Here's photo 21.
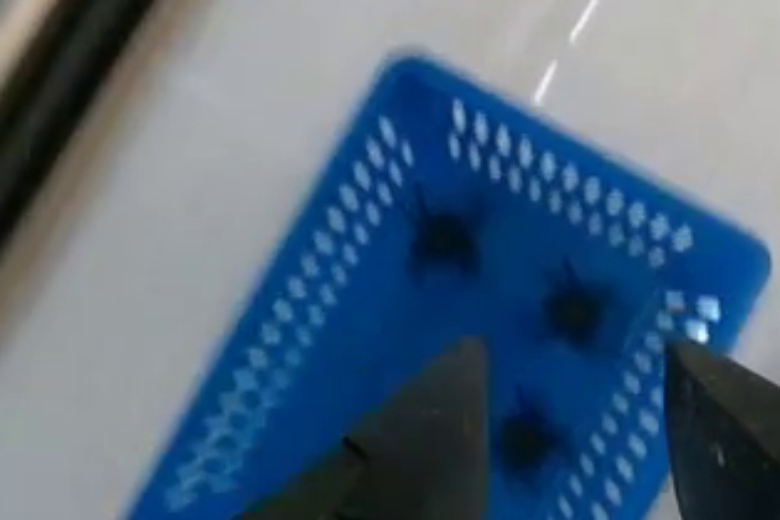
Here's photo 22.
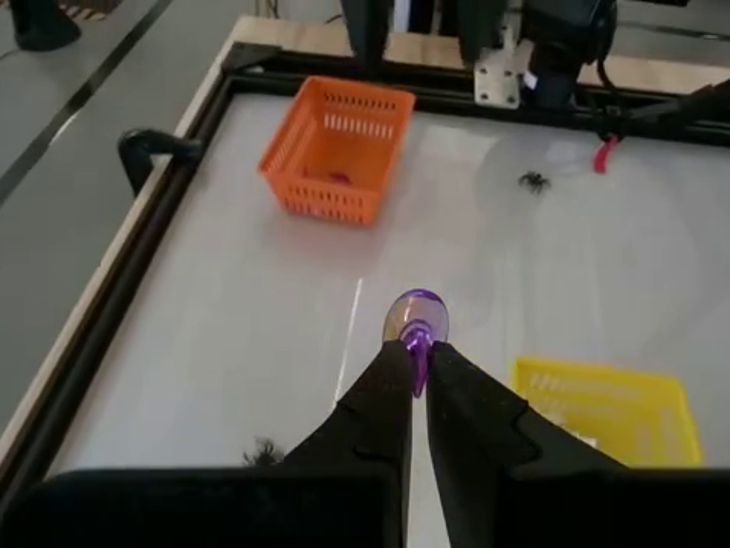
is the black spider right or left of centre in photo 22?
right
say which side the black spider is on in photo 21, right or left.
right
